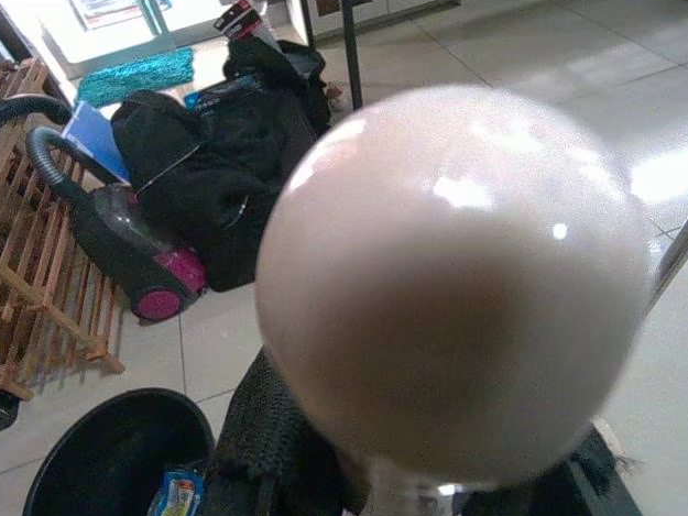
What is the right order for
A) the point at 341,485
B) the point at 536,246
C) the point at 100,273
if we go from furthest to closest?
the point at 100,273, the point at 341,485, the point at 536,246

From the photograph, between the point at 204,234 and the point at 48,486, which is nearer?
the point at 48,486

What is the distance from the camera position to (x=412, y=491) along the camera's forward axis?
0.062 metres

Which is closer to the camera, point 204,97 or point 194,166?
point 194,166

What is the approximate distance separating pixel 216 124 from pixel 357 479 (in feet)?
3.462

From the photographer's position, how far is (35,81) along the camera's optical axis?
96.2cm

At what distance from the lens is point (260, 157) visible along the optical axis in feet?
3.077

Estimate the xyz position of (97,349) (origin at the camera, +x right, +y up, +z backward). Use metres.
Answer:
(-0.488, -0.181, -0.897)

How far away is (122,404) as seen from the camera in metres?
0.647

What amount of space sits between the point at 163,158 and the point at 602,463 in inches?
37.03

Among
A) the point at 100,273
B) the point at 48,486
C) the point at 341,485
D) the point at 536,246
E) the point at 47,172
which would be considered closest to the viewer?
the point at 536,246

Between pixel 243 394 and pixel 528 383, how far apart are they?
4.0 cm

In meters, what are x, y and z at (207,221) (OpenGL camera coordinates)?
(-0.260, 0.070, -0.867)

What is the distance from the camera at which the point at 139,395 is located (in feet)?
2.114

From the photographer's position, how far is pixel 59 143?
88.2 centimetres

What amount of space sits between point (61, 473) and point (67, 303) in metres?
0.500

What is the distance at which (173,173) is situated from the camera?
869mm

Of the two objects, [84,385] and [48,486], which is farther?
[84,385]

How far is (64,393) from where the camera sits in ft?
3.140

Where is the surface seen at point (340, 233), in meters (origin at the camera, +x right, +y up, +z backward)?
(0.000, 0.003, -0.052)

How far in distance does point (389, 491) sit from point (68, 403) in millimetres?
1083

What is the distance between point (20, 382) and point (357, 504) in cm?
114.1

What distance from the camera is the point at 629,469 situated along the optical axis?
707mm
